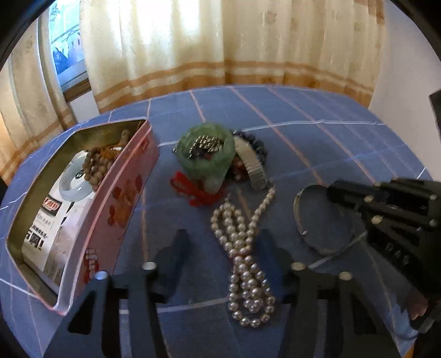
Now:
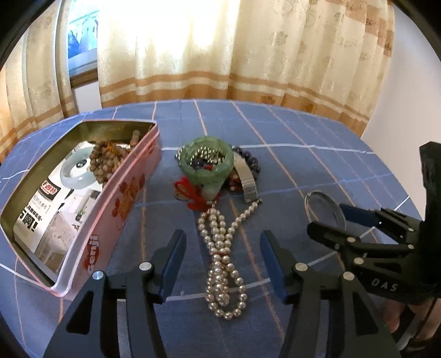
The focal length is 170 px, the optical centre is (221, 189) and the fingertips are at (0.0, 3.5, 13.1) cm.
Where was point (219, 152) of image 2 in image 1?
[219, 139]
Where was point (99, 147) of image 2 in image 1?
[92, 154]
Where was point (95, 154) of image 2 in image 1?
[88, 162]
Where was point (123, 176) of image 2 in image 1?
[114, 180]
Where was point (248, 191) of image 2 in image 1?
[255, 178]
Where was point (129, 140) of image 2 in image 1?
[119, 141]
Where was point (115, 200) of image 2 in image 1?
[109, 208]
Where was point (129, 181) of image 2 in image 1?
[123, 185]
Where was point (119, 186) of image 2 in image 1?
[111, 192]
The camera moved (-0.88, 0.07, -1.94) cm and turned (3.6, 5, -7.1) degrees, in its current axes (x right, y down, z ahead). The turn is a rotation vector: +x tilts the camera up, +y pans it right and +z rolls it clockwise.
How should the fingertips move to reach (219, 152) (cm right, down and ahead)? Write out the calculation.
Same point in image 1: (219, 139)
Lens distortion: small
Corrected for the turn = (219, 139) rotated by (-3.6, -5, 7.1) degrees = (210, 149)
Shift in x = 210 − 219 = -9 px, too small to triangulate
Depth ≈ 18.7 cm
Right of the camera ≈ -0.3 cm
Down from the camera ≈ -4.2 cm
From the fingertips = (right, down, depth) − fingertips = (-0.3, -4.2, 18.7) − (0.0, 3.5, 13.1) = (-0.3, -7.7, 5.6) cm
Is that point where the fingertips would close? no
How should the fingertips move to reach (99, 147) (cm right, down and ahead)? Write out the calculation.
Same point in image 1: (92, 154)
Lens distortion: too large to triangulate
Depth ≈ 15.4 cm
Right of the camera ≈ -14.1 cm
Down from the camera ≈ -4.9 cm
From the fingertips = (right, down, depth) − fingertips = (-14.1, -4.9, 15.4) − (0.0, 3.5, 13.1) = (-14.1, -8.4, 2.3) cm
Is that point where the fingertips would close? no
